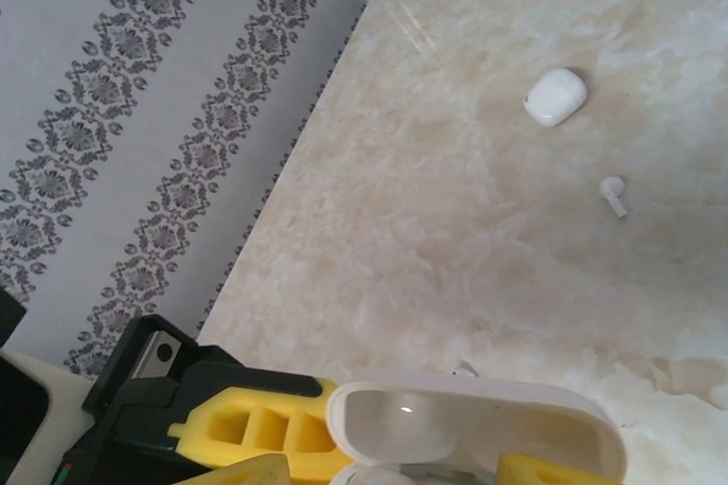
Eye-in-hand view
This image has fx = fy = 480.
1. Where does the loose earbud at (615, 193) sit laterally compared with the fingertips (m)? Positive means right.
+0.163
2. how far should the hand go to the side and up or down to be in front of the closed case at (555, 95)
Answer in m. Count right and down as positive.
+0.135, -0.050
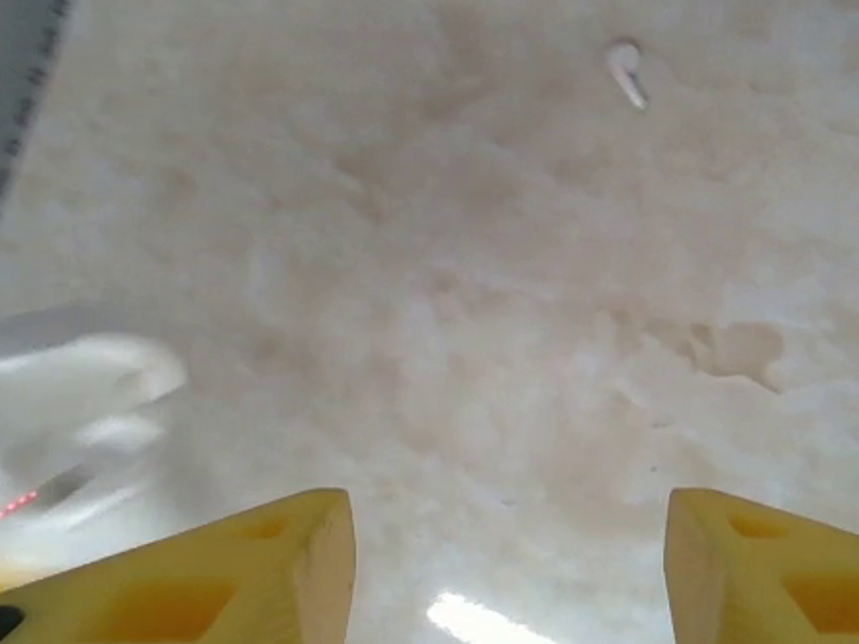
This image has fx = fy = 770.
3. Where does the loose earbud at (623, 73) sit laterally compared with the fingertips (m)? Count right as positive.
+0.057
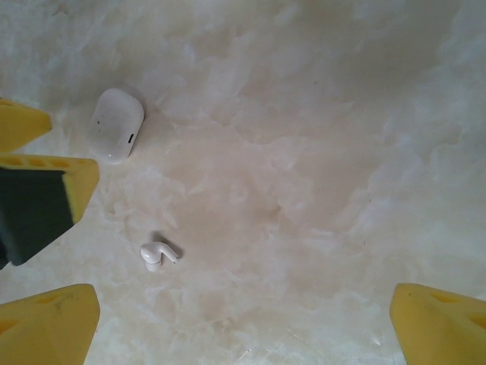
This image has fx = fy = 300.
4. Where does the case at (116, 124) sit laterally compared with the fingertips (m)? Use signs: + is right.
-0.104
